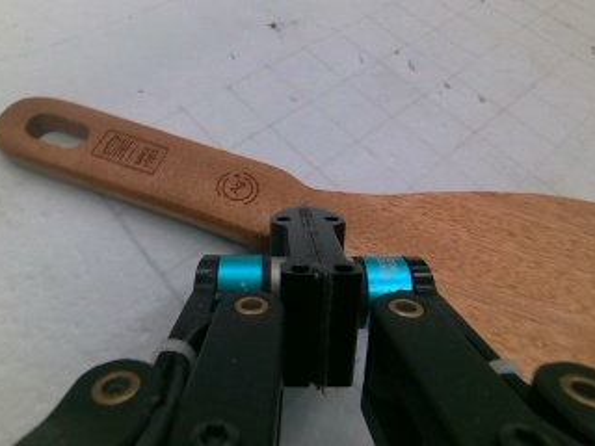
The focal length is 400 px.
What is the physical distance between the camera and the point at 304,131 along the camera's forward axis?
139 mm

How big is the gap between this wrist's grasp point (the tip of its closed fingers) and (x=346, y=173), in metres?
0.033

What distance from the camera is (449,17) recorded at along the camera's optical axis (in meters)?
0.192

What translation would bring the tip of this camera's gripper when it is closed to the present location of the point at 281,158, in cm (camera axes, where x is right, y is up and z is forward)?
(-0.6, 2.7, 1.8)

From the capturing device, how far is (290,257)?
78 mm

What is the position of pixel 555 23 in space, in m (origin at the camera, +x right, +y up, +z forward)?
(0.123, 0.096, 0.203)

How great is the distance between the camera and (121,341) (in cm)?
9.3

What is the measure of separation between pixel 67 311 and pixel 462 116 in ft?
0.480

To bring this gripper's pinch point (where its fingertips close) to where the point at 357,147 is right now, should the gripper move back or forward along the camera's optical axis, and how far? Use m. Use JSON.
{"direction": "forward", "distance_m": 0.026}

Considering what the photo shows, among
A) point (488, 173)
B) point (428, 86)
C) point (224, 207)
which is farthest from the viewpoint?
point (428, 86)

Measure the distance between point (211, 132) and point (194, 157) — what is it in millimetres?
18

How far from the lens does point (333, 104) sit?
149mm

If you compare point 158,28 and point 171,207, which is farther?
point 158,28

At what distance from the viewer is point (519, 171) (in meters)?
0.145

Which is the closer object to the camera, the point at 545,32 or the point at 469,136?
the point at 469,136

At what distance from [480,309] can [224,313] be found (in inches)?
2.42

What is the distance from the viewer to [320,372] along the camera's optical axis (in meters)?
0.077

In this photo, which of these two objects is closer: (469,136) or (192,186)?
(192,186)

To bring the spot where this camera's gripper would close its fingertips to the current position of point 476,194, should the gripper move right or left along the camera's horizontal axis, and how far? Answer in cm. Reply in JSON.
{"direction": "right", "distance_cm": 5.5}

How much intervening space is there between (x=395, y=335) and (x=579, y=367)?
25 mm

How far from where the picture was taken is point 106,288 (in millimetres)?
99

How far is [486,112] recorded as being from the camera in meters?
0.159

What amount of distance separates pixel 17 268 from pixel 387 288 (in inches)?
3.59

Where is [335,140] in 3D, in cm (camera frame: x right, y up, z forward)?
(1.3, 2.8, 13.9)

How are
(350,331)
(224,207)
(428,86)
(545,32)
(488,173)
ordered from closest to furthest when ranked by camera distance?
(350,331)
(224,207)
(488,173)
(428,86)
(545,32)

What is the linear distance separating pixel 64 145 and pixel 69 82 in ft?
0.099

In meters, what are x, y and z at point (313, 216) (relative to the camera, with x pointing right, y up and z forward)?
(0.003, 0.002, 0.094)
